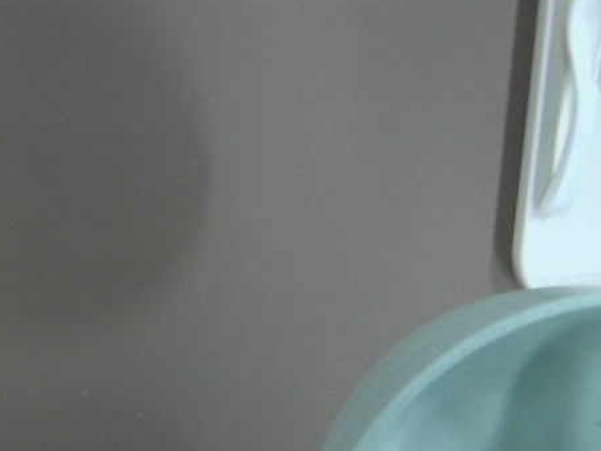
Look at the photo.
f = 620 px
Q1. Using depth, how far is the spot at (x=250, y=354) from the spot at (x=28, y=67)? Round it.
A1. 16 cm

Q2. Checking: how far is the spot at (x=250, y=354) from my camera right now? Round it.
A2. 30 cm

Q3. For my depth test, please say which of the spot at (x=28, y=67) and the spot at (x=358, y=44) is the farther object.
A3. the spot at (x=358, y=44)

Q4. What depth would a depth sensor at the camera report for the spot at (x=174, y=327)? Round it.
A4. 28 cm

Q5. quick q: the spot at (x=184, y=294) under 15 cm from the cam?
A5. no

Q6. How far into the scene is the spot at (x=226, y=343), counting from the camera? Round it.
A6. 30 cm

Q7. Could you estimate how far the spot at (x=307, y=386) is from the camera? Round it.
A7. 32 cm

